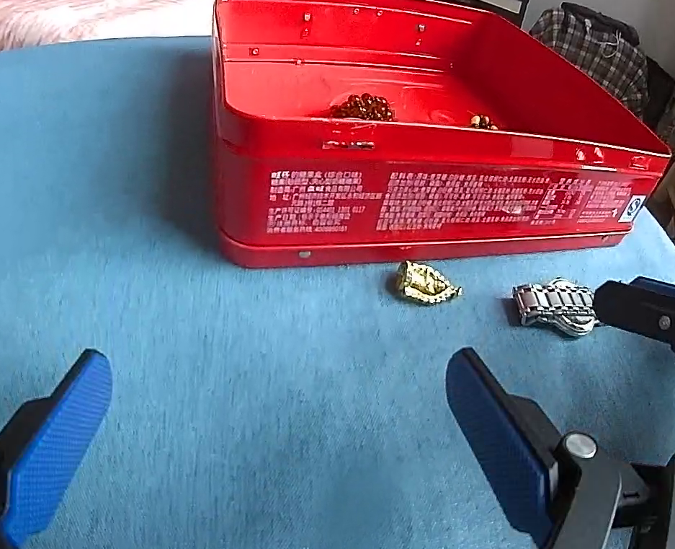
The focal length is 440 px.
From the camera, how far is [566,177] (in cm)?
18.0

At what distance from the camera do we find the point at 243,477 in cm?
12.2

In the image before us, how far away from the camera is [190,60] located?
0.319 metres

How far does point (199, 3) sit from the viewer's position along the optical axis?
25.61 inches

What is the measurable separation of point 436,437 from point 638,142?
0.710 ft

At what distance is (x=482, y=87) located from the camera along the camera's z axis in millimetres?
354

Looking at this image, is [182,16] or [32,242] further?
[182,16]

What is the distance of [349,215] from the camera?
16.7cm

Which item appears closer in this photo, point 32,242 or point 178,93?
point 32,242

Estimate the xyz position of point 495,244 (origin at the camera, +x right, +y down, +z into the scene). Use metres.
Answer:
(0.076, -0.013, 0.203)

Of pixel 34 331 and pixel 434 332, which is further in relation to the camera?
pixel 434 332

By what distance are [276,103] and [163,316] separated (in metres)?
0.181

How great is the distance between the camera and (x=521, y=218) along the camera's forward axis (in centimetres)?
19.4

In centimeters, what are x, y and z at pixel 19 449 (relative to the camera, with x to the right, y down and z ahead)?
(-5.7, 3.4, 6.2)

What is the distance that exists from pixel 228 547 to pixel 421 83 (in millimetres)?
351

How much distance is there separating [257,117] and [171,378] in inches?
3.54

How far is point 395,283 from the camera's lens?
0.616 ft

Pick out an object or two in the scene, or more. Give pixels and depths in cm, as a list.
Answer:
- blue cloth (60, 270): 15.7 cm
- red tin (421, 198): 16.9 cm
